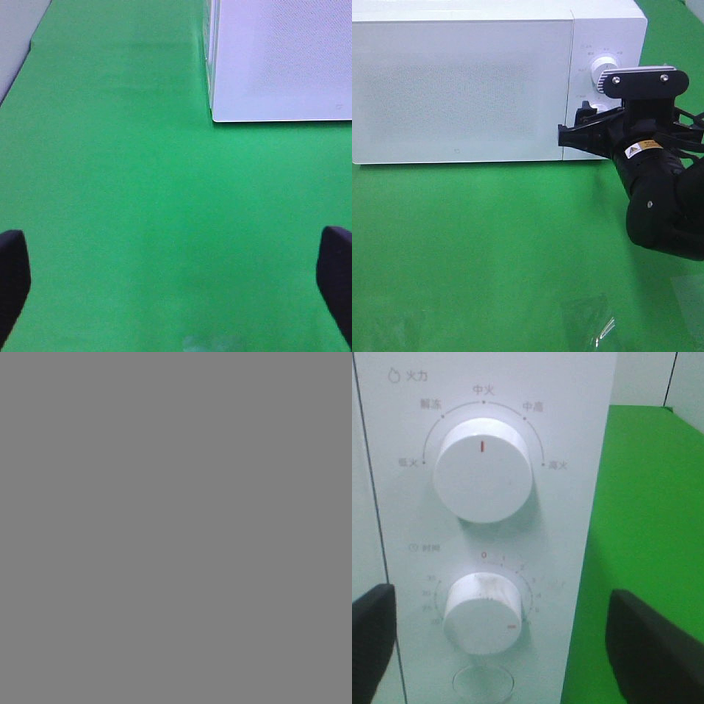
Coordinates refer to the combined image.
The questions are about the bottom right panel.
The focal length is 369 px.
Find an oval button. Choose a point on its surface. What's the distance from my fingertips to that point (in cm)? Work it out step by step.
Where the fingertips would meet: at (505, 612), depth ≈ 12.0 cm
Oval button: at (483, 687), depth ≈ 21.7 cm
Ahead = object depth - fingertip depth = 21.7 - 12.0 = 9.7 cm
Right of the fingertips ≈ -1.3 cm
Down from the fingertips ≈ 6.8 cm
Total distance = √(ahead² + right² + down²) = √(9.7² + (-1.3)² + 6.8²) = 11.9 cm
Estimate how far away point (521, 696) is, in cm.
22.3
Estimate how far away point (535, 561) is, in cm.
17.3
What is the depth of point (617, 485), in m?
0.543
